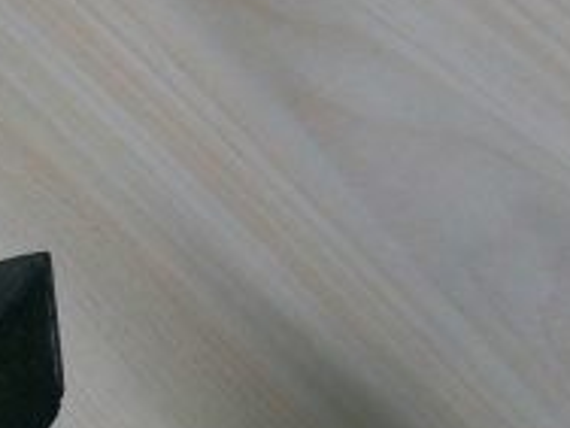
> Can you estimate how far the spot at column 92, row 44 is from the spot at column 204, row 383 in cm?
8.9
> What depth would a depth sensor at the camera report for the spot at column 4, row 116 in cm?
16.3
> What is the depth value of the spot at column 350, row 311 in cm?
15.0
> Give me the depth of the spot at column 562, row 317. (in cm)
15.0
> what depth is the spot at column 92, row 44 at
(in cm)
16.8
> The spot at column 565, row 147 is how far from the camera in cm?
16.1
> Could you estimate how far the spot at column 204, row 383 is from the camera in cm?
14.6
